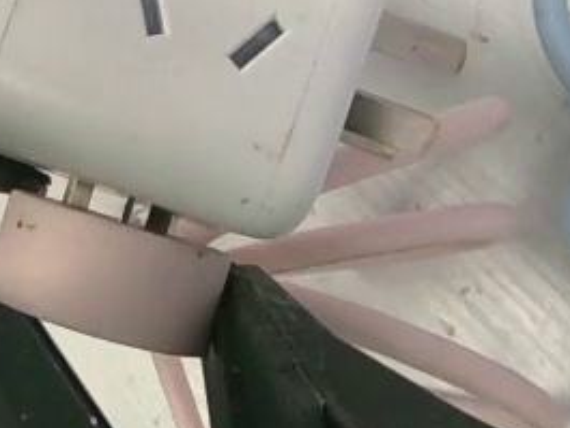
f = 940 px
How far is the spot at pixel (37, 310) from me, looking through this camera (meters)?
I'd say 0.122 meters.
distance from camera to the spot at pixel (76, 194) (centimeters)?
12.1 centimeters or so.
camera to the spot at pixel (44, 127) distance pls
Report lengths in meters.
It's roughly 0.108 meters from the lens.
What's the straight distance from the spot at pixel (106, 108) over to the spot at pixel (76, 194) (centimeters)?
Around 1.8 centimeters.
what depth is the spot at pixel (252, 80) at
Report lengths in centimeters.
11.1 centimeters.
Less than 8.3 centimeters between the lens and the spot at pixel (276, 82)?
no
